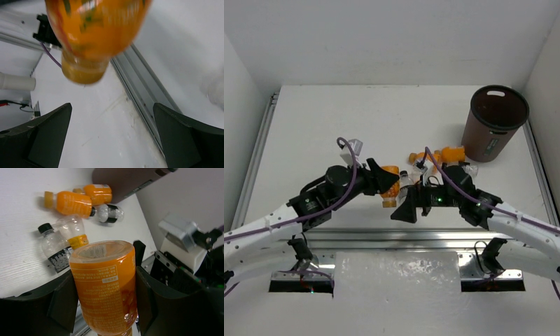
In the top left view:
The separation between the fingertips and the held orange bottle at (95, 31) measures 9.2cm.
